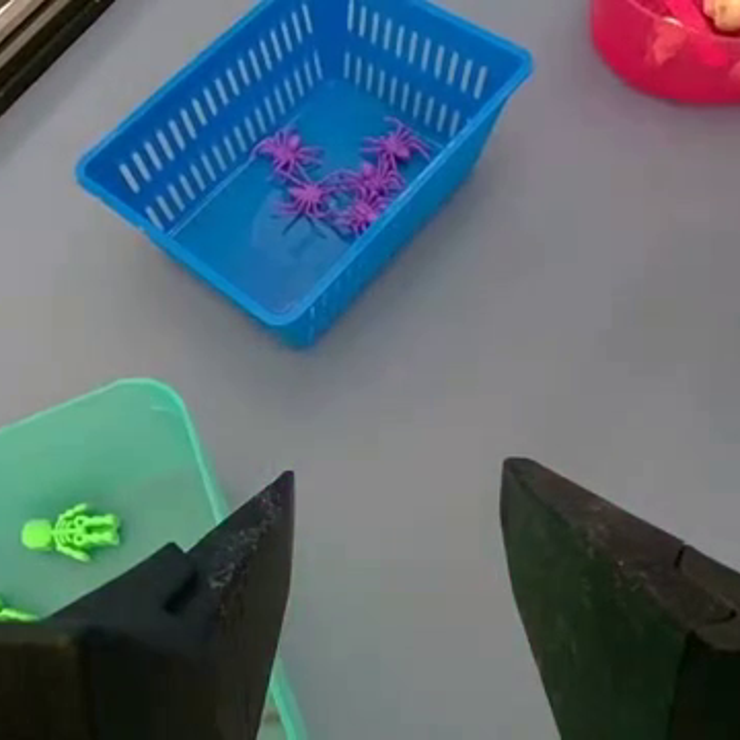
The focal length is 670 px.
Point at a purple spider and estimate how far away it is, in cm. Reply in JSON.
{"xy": [280, 146], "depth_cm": 31.3}
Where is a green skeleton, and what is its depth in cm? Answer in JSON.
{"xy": [79, 533], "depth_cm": 24.2}
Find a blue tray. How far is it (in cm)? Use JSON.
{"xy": [325, 64], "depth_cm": 32.2}
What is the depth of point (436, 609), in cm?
23.6
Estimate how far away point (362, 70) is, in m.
0.317
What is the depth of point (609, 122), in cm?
31.3
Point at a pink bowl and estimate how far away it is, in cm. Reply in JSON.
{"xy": [691, 64], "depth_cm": 28.9}
